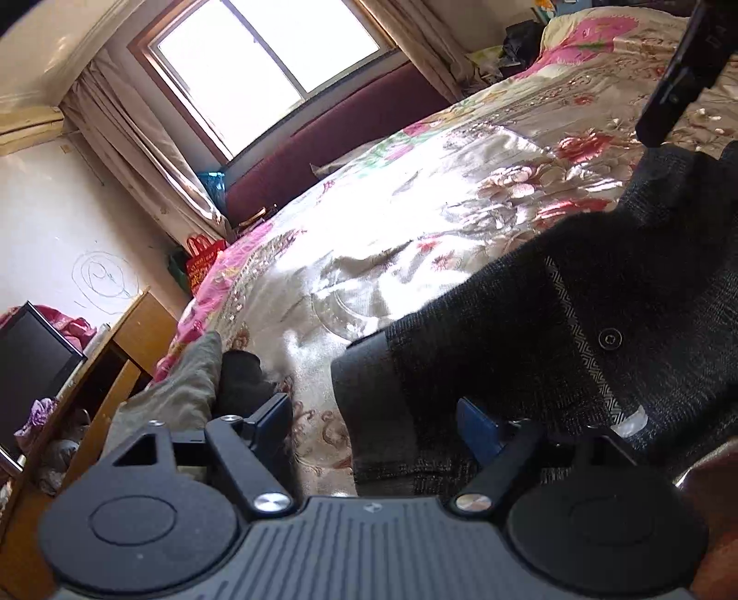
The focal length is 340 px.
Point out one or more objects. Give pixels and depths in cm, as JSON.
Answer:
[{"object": "dark pants", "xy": [530, 333], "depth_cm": 16.7}, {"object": "floral bedspread", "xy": [392, 207], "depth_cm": 51.9}, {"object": "maroon bench", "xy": [346, 134], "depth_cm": 192.5}]

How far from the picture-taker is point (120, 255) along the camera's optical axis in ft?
5.836

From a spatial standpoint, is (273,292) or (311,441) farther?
(273,292)

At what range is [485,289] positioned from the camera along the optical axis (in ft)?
0.608

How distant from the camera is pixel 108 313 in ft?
5.023

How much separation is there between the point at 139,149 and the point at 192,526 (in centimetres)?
259.2

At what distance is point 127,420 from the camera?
315 mm

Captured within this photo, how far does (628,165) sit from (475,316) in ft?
0.948

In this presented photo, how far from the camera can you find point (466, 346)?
0.175 meters

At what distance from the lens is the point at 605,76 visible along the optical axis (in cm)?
49.5

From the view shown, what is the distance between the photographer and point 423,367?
179 millimetres

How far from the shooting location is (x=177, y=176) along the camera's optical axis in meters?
1.900

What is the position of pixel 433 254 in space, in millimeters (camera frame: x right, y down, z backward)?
(61, -64, -331)

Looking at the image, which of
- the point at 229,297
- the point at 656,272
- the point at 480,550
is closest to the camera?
the point at 480,550

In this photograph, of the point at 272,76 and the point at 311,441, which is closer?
the point at 311,441

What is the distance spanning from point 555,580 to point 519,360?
0.447 feet

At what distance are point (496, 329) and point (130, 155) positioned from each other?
2585 millimetres

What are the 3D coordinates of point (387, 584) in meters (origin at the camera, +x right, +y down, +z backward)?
(0.002, 0.040, -0.040)
